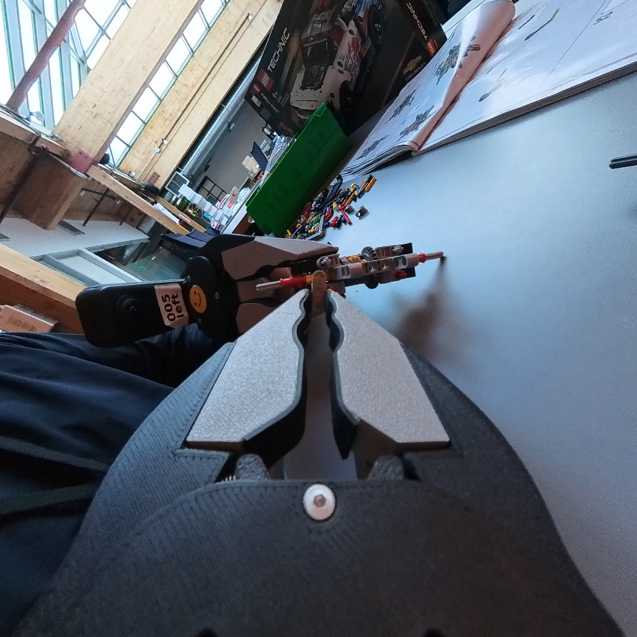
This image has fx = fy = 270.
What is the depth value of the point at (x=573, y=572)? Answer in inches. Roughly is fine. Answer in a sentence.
I'd estimate 2 in.
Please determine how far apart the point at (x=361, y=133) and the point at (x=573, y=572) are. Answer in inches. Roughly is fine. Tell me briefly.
Somewhere around 29 in.
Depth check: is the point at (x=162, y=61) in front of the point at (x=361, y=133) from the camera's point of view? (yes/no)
No.
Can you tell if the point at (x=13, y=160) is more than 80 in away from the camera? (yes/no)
Yes.
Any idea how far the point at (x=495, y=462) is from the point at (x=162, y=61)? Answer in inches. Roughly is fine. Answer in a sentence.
I'd say 250 in.
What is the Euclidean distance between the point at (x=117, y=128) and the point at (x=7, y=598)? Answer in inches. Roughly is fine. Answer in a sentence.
The distance is about 240 in.
